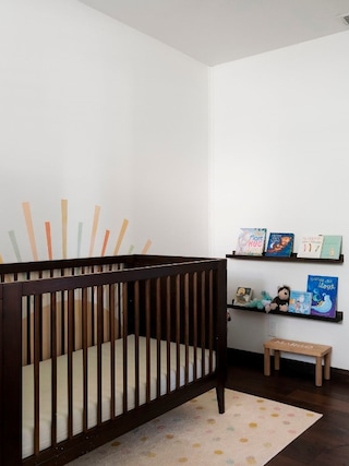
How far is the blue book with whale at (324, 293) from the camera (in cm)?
309.6
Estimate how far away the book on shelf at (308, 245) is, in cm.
316.4
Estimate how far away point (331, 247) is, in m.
3.068
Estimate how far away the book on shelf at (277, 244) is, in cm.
331.1
